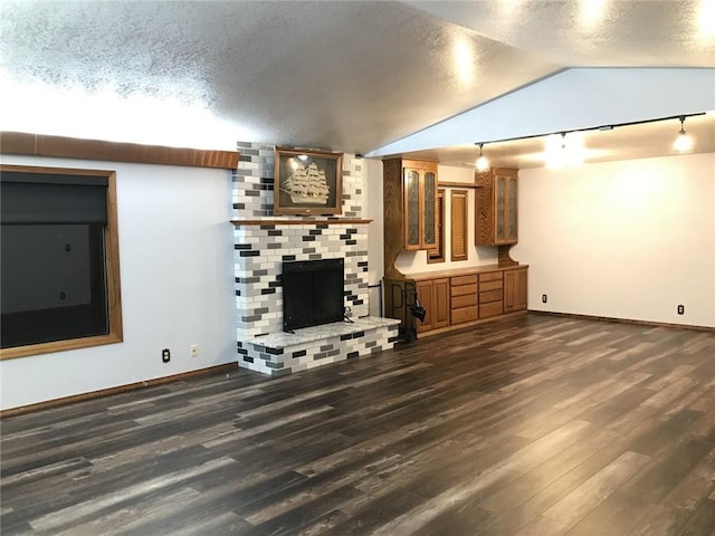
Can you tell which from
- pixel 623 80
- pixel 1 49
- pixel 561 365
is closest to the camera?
pixel 1 49

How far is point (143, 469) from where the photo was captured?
3441 mm

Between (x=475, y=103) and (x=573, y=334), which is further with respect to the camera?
(x=573, y=334)

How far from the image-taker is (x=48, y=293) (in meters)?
4.87

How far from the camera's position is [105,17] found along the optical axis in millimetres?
3092

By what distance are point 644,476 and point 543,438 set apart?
27.8 inches

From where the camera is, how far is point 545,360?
596cm

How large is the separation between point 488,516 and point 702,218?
614 centimetres

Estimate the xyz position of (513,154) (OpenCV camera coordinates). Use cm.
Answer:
(190, -139, 712)

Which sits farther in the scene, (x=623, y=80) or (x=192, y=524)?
(x=623, y=80)

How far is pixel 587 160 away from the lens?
7.91 m

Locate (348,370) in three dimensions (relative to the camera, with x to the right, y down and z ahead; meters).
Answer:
(-0.09, 1.00, 5.72)

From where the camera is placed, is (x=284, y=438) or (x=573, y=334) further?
(x=573, y=334)

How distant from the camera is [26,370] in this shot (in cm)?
454

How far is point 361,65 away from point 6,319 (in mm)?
3403

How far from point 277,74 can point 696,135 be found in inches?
167

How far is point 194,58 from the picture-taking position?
3738 mm

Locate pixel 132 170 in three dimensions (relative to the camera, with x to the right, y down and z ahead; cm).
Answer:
(-196, -85, 507)

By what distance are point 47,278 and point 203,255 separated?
53.2 inches

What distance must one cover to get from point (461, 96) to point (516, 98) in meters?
0.59

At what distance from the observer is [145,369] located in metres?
5.23

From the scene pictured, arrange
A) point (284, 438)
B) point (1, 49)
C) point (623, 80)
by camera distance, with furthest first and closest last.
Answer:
point (623, 80), point (284, 438), point (1, 49)

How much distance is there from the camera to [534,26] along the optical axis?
3.62m
